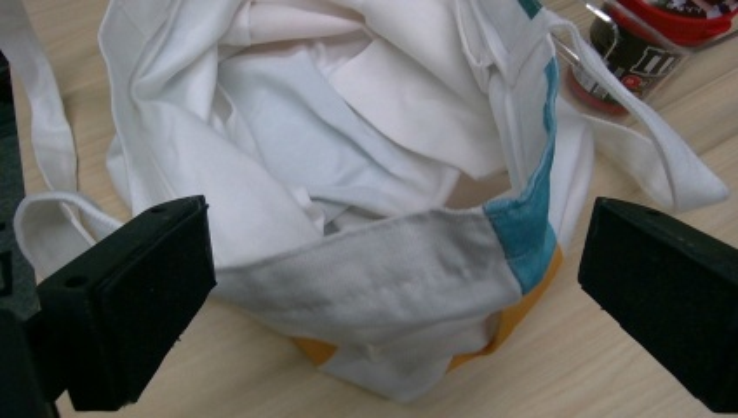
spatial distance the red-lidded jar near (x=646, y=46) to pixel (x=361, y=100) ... 17.8 cm.
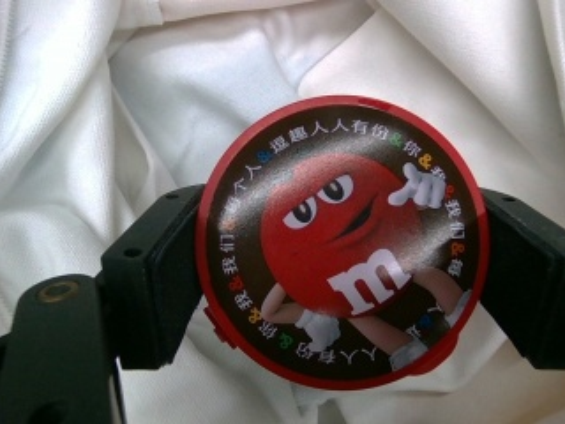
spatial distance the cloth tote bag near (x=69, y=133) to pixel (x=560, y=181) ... 19.2 cm.
